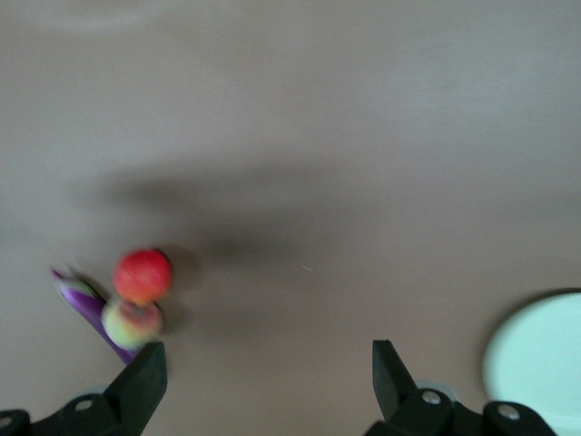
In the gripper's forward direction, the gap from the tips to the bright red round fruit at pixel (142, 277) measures 34.5 centimeters.
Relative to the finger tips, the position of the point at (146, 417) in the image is lower.
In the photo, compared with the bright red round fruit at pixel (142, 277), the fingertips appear lower.
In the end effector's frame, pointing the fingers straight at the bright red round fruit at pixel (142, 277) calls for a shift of 20.7 centimeters left and 6.5 centimeters down.
